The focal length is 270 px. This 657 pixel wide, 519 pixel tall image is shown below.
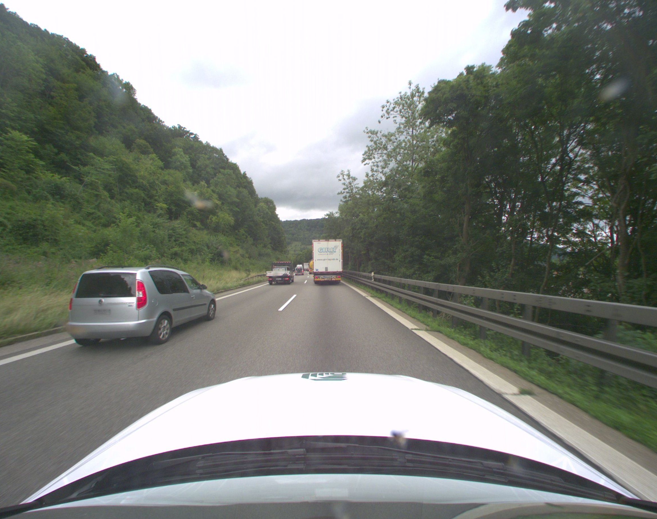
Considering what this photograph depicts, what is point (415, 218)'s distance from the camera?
19838 mm

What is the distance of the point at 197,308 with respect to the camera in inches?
284

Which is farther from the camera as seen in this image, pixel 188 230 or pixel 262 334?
pixel 188 230

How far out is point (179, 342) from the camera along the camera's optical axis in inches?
220

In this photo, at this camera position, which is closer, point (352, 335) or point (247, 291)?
point (352, 335)

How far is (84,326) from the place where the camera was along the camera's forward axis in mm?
3917

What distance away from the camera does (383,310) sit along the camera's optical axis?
9.75 meters

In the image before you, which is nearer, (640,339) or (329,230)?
(640,339)

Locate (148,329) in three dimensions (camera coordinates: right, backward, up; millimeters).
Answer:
(-3426, -5067, -1322)

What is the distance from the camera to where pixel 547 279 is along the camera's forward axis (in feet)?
43.6

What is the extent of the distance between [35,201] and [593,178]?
166ft

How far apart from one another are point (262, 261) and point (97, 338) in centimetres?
5942

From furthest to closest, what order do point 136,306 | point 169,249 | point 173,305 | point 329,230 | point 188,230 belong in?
point 329,230
point 188,230
point 169,249
point 173,305
point 136,306

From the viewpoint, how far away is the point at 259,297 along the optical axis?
14.2 meters

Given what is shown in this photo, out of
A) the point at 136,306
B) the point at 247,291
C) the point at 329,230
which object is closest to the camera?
the point at 136,306

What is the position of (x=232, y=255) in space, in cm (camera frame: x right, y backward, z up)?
(-2097, -5906, 83)

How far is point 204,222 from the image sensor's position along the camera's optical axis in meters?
67.3

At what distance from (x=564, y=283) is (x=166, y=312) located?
46.2 feet

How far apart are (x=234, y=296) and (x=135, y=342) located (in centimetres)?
1040

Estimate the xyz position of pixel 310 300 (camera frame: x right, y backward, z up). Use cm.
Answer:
(-88, -1297, -194)

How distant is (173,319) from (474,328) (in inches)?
273

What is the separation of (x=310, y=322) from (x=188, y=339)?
3083 millimetres

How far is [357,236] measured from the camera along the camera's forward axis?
4621 cm
